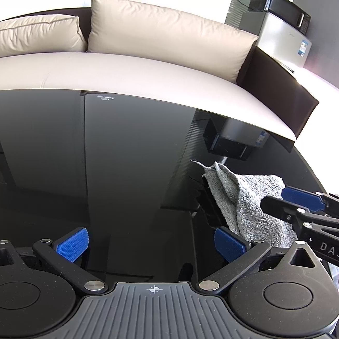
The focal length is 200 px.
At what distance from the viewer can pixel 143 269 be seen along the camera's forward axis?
15.2 centimetres

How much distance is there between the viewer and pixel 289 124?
2.545 feet

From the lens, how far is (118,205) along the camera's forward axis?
195 mm

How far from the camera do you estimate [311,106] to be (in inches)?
25.42

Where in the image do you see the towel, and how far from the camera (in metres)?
(247, 199), 0.203 metres

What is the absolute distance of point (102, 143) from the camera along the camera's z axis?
261mm

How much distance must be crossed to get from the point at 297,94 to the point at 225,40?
1.644ft

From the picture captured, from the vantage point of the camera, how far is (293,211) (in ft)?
0.454

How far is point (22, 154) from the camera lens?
0.687 ft

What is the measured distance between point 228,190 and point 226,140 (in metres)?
0.167

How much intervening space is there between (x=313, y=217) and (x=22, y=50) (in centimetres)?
128.3

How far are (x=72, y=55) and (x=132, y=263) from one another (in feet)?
3.173

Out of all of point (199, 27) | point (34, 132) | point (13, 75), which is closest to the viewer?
point (34, 132)

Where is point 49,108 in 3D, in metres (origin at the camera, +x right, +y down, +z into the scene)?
(-0.223, -0.121, 0.305)

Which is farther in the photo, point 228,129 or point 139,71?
point 139,71

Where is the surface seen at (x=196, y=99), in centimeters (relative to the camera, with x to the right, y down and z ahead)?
(8.8, -22.3, 58.9)

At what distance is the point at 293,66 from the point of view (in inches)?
45.23

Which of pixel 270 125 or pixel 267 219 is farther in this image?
pixel 270 125
